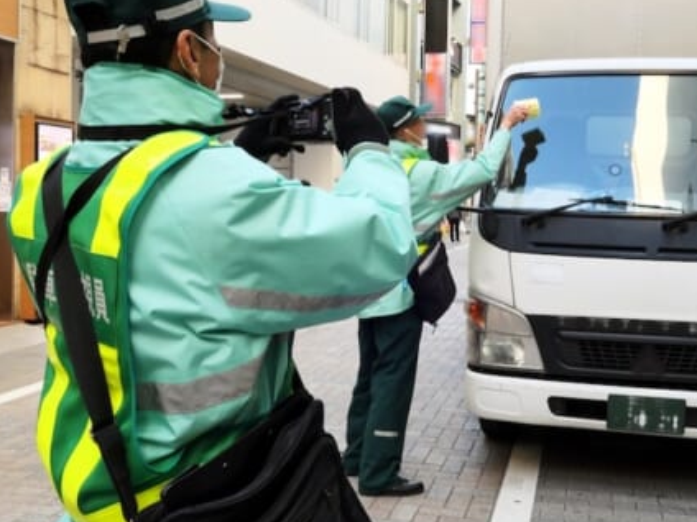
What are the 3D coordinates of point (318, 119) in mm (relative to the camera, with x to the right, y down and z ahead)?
(-55, -260, 1692)

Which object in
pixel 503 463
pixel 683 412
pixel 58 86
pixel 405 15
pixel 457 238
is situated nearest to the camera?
pixel 683 412

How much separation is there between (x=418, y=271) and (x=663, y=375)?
139 centimetres

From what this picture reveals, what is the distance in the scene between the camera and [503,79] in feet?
18.6

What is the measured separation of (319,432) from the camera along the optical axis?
168cm

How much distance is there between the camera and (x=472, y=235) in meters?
5.27

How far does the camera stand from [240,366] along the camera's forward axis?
1.49m

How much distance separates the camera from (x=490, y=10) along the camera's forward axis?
624 cm

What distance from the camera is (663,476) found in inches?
212

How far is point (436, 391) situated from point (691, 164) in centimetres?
344

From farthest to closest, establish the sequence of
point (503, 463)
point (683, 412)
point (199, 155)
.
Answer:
point (503, 463) → point (683, 412) → point (199, 155)

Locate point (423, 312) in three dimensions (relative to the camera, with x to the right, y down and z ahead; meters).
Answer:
(0.40, 0.28, 4.96)

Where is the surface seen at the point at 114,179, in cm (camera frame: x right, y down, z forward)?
(-37, -13, 148)

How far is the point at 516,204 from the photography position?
16.8 ft

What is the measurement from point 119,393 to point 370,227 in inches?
18.8

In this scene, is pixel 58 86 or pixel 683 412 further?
pixel 58 86

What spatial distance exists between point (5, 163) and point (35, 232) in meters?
10.6

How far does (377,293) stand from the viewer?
1.54 meters

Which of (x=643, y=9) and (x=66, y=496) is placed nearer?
(x=66, y=496)

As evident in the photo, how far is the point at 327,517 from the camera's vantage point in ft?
5.22

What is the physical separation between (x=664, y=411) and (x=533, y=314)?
83cm

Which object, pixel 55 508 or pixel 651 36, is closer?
pixel 55 508

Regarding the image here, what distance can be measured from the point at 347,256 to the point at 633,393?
12.0 ft
